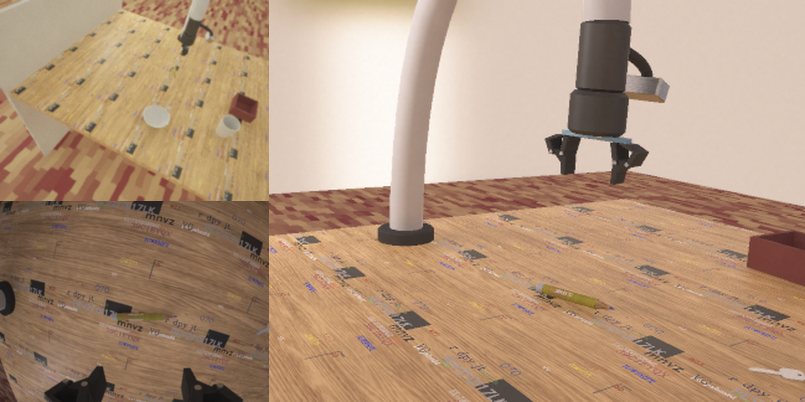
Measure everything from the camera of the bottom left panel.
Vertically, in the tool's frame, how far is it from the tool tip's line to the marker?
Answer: 3 millimetres up
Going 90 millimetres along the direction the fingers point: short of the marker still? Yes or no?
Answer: Yes
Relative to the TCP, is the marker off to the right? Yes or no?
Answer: No
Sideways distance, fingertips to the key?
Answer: 244 millimetres right
